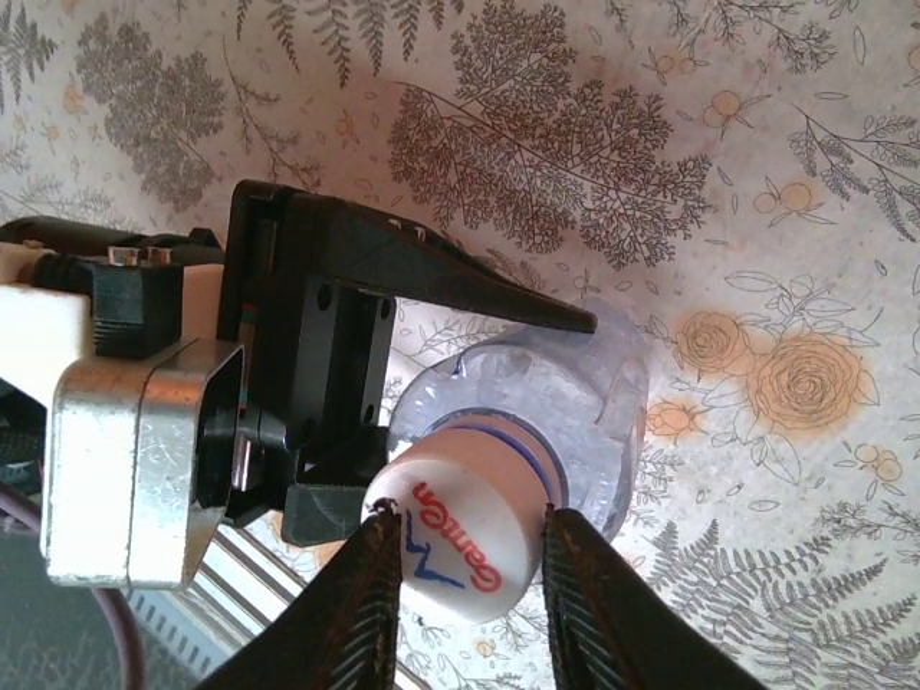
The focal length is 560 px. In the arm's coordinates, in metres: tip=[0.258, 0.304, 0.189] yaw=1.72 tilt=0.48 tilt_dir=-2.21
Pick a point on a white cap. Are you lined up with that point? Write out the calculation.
White cap: pixel (470, 489)
Going straight down, the gripper lands at: (473, 537)
Error right in the image ≈ 0.000 m
Error up in the image ≈ 0.010 m
Image right, in the arm's axes = (cos(yaw), sin(yaw)) = (cos(1.72), sin(1.72)) = (-0.149, 0.989)
Image up, in the arm's axes = (-sin(yaw), cos(yaw)) = (-0.989, -0.149)
Move = error right · image right + error up · image up = 0.000 · (-0.149, 0.989) + 0.010 · (-0.989, -0.149) = (-0.010, -0.001) m
Target = tip + move = (0.258, 0.304) + (-0.010, -0.001) = (0.248, 0.303) m
Length of the move = √((-0.010)² + (-0.001)²) = 0.010 m
Lined up (within 0.02 m)? 0.010 < 0.02, so yes
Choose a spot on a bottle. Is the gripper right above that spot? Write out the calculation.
Bottle: pixel (525, 423)
Going straight down, the gripper lands at: (473, 537)
Error right in the image ≈ 0.002 m
Error up in the image ≈ 0.014 m
Image right, in the arm's axes = (cos(yaw), sin(yaw)) = (cos(1.72), sin(1.72)) = (-0.149, 0.989)
Image up, in the arm's axes = (-sin(yaw), cos(yaw)) = (-0.989, -0.149)
Move = error right · image right + error up · image up = 0.002 · (-0.149, 0.989) + 0.014 · (-0.989, -0.149) = (-0.014, 0.000) m
Target = tip + move = (0.258, 0.304) + (-0.014, 0.000) = (0.244, 0.304) m
Length of the move = √((-0.014)² + 0.000²) = 0.014 m
Lined up (within 0.02 m)? 0.014 < 0.02, so yes
